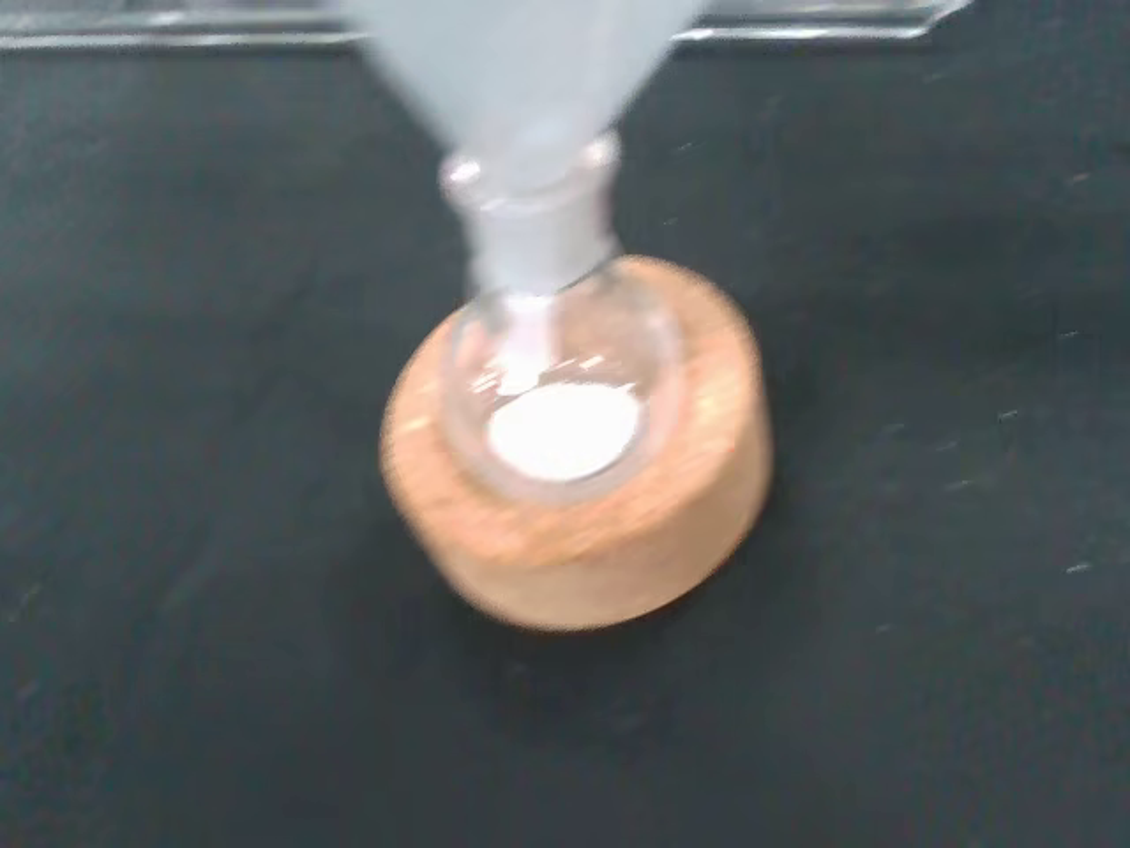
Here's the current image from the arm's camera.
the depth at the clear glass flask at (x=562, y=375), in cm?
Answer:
about 21.1 centimetres
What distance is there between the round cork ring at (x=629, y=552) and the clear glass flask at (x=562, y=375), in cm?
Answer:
about 3.7 centimetres
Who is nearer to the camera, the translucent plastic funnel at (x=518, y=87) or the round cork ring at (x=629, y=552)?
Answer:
the translucent plastic funnel
